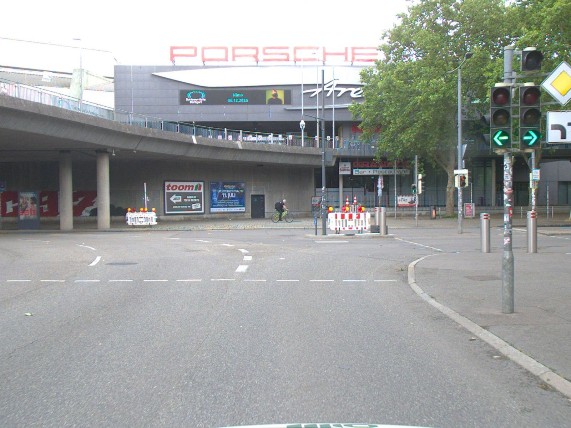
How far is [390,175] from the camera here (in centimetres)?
5895

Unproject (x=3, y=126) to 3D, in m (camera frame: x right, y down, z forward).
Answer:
(-14.48, -4.28, 29.99)

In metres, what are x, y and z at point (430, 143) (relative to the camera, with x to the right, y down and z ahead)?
(11.32, -5.25, 44.47)

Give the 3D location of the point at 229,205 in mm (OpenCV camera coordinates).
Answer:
(-5059, -697, 52403)

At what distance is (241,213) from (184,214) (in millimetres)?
5827

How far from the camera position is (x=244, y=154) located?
4842 centimetres

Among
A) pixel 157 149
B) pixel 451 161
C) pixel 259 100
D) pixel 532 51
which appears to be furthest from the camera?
pixel 259 100

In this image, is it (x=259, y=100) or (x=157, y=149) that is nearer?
(x=157, y=149)

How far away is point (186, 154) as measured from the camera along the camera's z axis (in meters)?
44.7

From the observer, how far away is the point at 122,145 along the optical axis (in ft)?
128

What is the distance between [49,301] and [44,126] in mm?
25266

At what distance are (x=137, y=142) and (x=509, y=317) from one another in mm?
35416

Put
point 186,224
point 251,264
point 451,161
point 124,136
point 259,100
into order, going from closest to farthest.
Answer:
1. point 251,264
2. point 124,136
3. point 186,224
4. point 451,161
5. point 259,100

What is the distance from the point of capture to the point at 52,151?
40.3m

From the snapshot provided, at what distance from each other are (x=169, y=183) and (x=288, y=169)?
12.7 meters

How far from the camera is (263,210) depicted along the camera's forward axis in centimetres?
5508

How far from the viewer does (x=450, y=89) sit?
42459mm

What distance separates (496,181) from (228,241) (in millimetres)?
49602

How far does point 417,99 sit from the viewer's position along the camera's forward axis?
42.5 metres

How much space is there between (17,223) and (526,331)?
159ft

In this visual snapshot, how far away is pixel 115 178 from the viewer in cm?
4857

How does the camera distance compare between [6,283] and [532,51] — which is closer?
[532,51]

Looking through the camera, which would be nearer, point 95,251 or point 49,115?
point 95,251
